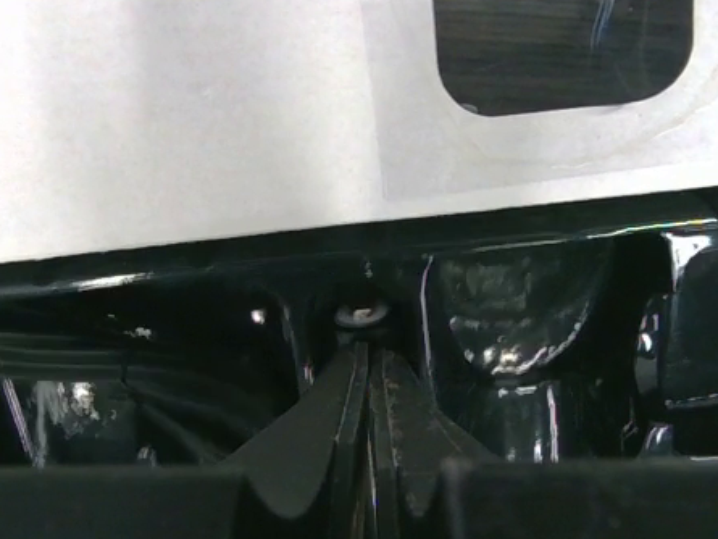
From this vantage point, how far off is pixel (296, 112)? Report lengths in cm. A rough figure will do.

12 cm

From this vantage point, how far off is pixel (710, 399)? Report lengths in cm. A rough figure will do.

17 cm

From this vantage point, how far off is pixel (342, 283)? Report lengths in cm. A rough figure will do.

15 cm

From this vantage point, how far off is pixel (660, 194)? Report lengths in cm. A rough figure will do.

14 cm

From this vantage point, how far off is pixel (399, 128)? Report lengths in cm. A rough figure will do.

12 cm

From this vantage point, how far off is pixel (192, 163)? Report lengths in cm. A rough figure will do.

12 cm

